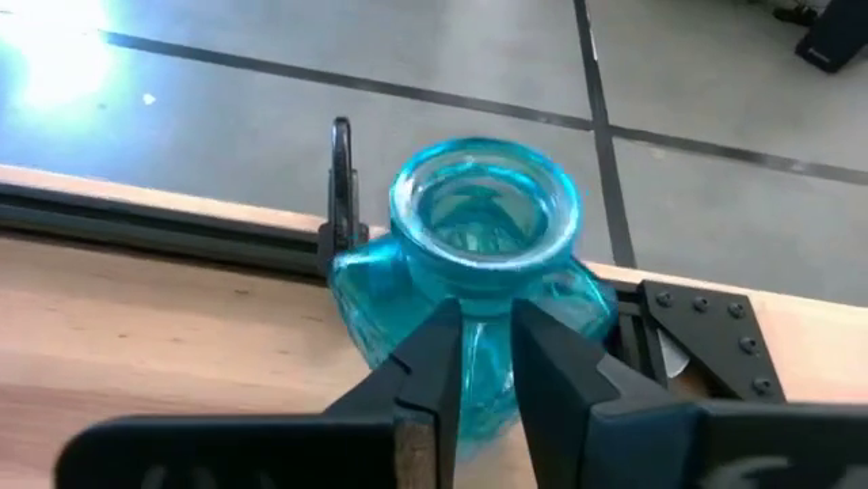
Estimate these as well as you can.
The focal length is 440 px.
Give the lateral move that would center the gripper on the teal vase at pixel column 467, row 272. Measure in centimeters.

0.5 cm to the left

Report the teal vase at pixel column 467, row 272's offset above or below the gripper's aim line in the gripper's own frame. Measure in centimeters.

1.5 cm up

My fingers vs the black frame rail at pixel column 164, row 232: how far apart, left to right? Measure in centimeters.

15.0 cm to the left

